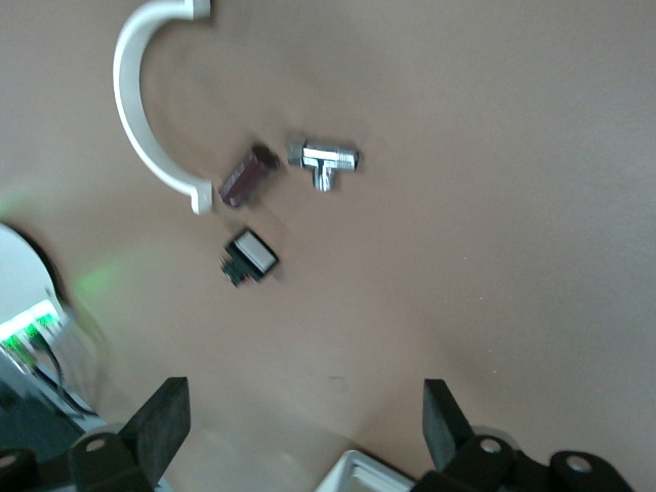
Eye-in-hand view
Aligning the claw with the metal tee fitting in the end effector's frame takes 0 inches to the right and 5 inches up.
Projected onto the approach axis, the distance from the fingertips to the brown block comes to 8 inches.
To center the brown block on the tool axis, the gripper moves 2 inches to the left and 4 inches up.
Moving straight along its axis, the tool tip reaches the level of the metal tee fitting after 7 inches.
